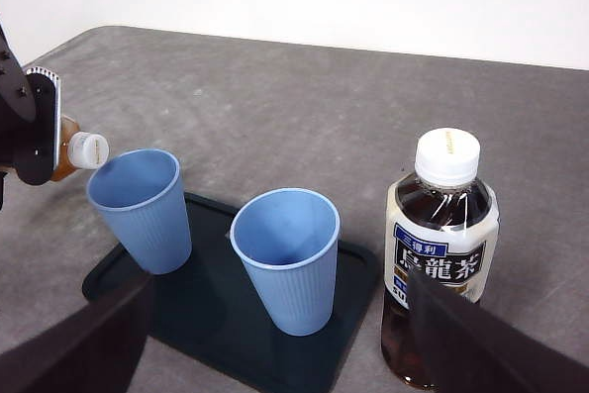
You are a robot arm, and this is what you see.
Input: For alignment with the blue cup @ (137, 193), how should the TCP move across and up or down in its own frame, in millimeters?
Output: 142 millimeters left and 104 millimeters down.
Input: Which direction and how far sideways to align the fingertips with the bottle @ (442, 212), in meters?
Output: 0.086 meters right.
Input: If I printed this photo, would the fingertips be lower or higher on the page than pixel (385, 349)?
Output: Higher.
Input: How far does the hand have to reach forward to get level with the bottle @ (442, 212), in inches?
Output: 4.3 inches.
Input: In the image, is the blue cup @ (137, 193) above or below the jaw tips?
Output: Above.
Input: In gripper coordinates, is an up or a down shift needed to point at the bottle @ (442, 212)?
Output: Down.
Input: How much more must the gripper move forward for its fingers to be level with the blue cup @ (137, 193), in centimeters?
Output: 30.3 centimeters.
